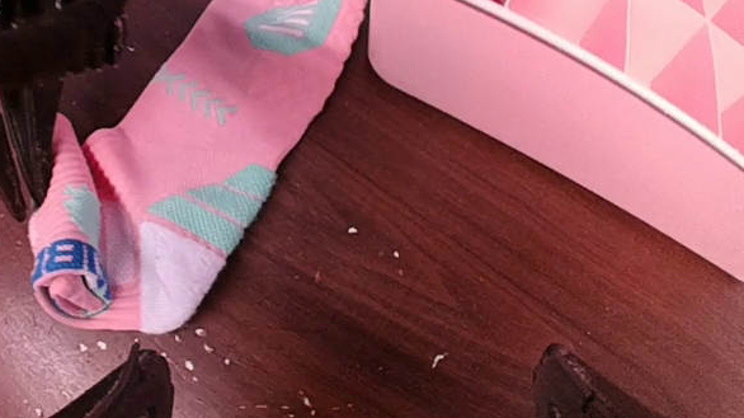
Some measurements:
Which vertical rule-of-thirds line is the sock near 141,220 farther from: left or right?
right
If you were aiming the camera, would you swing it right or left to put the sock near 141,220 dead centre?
left
